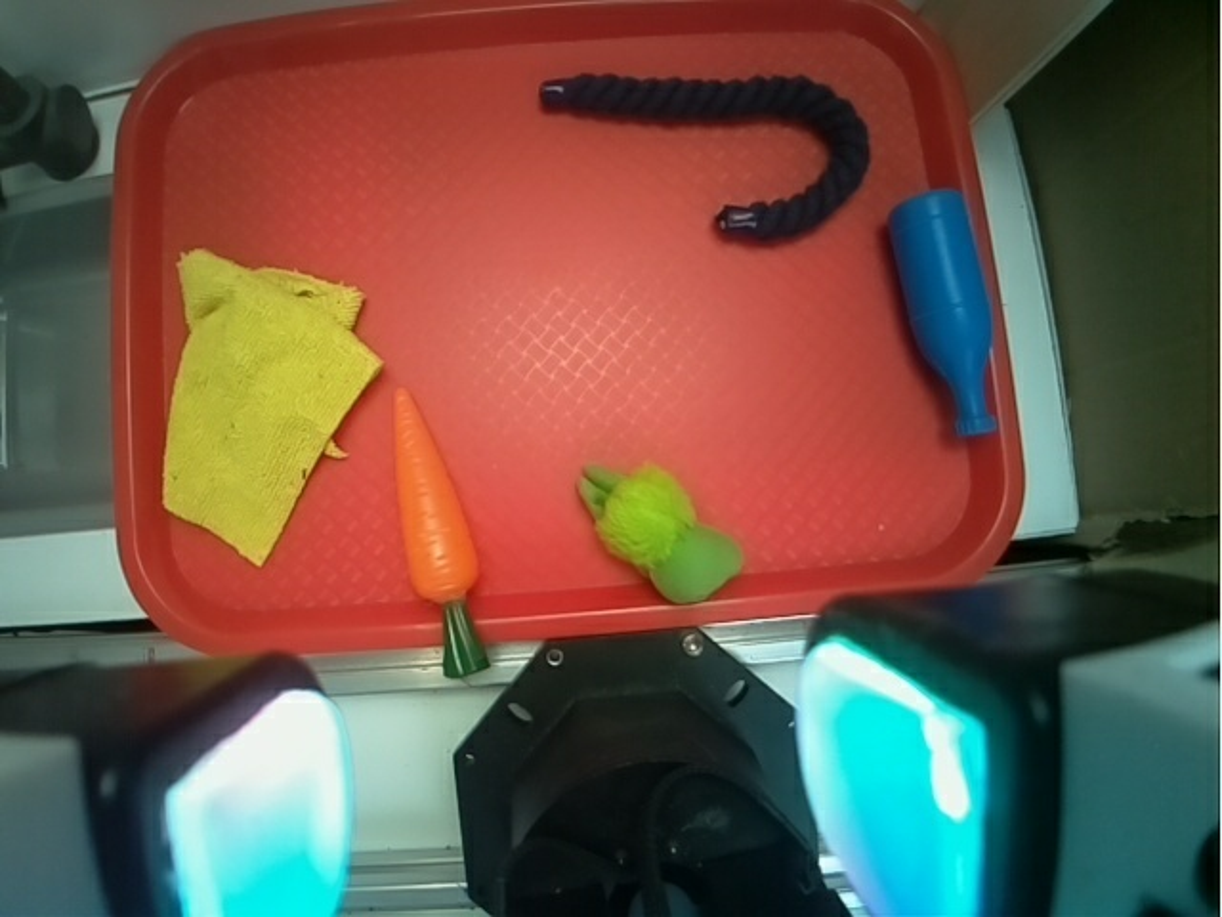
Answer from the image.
[request] Setting something down next to the fuzzy green plush but not between the blue bottle at 946,308 and the fuzzy green plush, which side of the fuzzy green plush should it go, right or left?
[reply] left
[request] If the carrot and the blue bottle at 946,308 were packed into a tray keeping their left-to-right order from the photo, which end would the blue bottle at 946,308 go in, left or right?
[reply] right
[request] Is the fuzzy green plush's pixel column index in the image lower than the carrot's?
[reply] no
